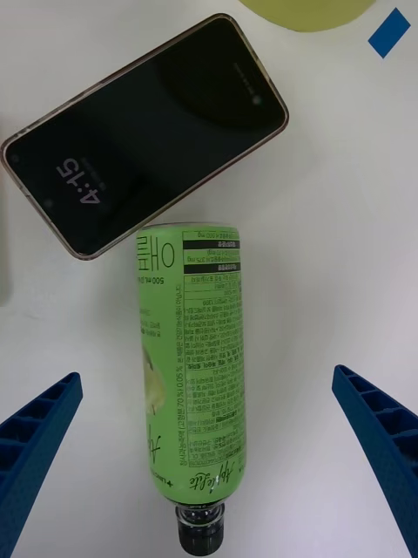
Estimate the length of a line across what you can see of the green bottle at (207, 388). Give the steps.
True span ≈ 5.8 cm
Opposite edges: (145, 391), (243, 387)
Span in pixels = √((243 − 145)² + (391 − 387)²) = 98 px
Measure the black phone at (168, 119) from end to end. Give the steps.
True span ≈ 16.0 cm
Opposite edges: (37, 208), (258, 60)
Span in pixels = √((258 − 37)² + (208 − 60)²) = 266 px
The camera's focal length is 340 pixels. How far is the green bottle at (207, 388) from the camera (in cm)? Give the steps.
Distance from the camera = focal length × true span / span in pixels = 340 × 5.8 / 98 = 20.1 cm
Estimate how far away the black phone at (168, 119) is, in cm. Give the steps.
Distance from the camera = focal length × true span / span in pixels = 340 × 16.0 / 266 = 20.5 cm
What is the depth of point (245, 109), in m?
0.210
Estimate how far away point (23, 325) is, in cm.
22.7
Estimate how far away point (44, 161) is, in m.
0.188
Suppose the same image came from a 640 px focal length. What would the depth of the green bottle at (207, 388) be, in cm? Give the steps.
Distance from the camera = focal length × true span / span in pixels = 640 × 5.8 / 98 = 37.9 cm
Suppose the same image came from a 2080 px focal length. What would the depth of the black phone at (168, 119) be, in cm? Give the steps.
Distance from the camera = focal length × true span / span in pixels = 2080 × 16.0 / 266 = 125.1 cm
